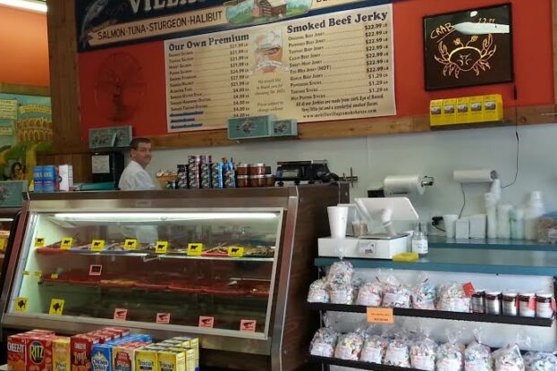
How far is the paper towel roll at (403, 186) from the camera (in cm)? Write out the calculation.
Endpoints: (382, 186), (424, 184)
Physical size ≈ 30.8 cm
Size in pixels = √((424 - 382)² + (186 - 184)²) = 42 px
Focal length ≈ 700 px
Distance from the camera = focal length × physical size / size in pixels = 700 × 30.8 / 42 = 513.3 cm
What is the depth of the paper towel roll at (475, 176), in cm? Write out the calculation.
Endpoints: (452, 177), (498, 175)
Physical size ≈ 32.7 cm
Size in pixels = √((498 - 452)² + (177 - 175)²) = 46 px
Distance from the camera = focal length × physical size / size in pixels = 700 × 32.7 / 46 = 497.6 cm
